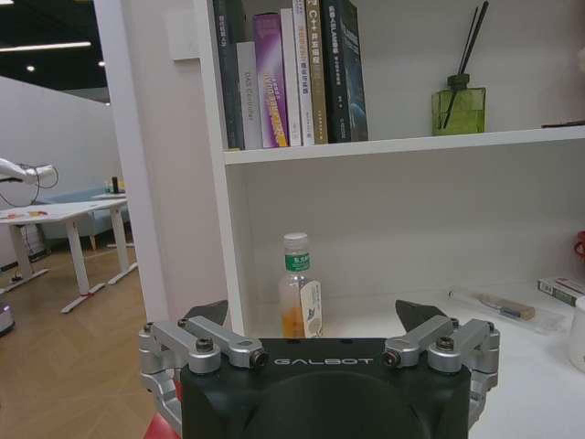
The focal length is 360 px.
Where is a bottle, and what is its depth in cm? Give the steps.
Position in the image: (299, 292)
Edges: (278, 286), (320, 284)
Span in pixels = sqrt((320 - 278)^2 + (286 - 284)^2) = 42 px
Real span: about 6.9 cm
Distance = focal length * real span / span in pixels = 360 * 6.9 / 42 = 59.1 cm
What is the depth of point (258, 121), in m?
0.582
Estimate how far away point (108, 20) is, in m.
0.700
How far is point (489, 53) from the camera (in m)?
0.721
